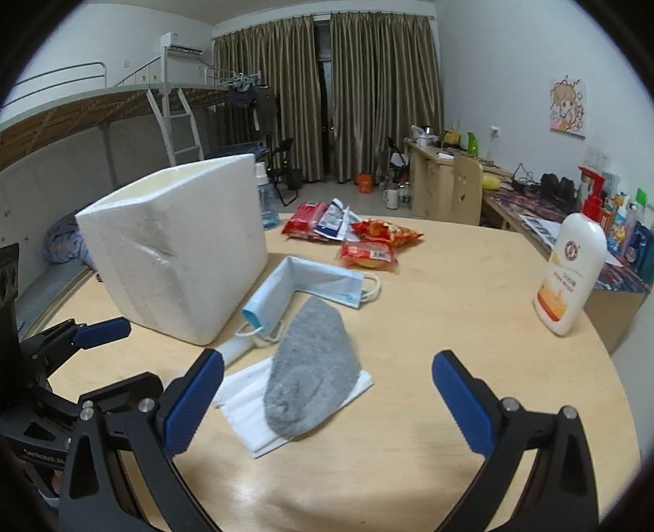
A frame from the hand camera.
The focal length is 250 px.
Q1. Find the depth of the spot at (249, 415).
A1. 169 mm

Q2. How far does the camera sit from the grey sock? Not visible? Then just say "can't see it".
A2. 186 mm

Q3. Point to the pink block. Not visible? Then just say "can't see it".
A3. can't see it

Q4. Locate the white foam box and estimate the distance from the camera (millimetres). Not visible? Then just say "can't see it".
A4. (180, 242), 175 mm

